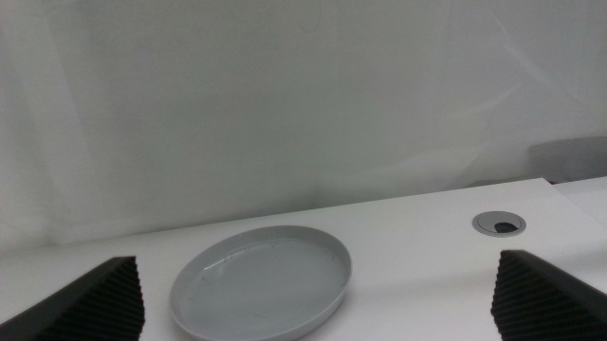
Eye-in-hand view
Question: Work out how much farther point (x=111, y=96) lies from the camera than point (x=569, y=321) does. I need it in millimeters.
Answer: 448mm.

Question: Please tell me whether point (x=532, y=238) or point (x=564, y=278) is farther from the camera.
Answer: Point (x=532, y=238).

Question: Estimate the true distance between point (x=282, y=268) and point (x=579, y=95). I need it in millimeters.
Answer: 492mm.

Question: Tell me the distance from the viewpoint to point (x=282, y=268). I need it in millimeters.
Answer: 472mm.

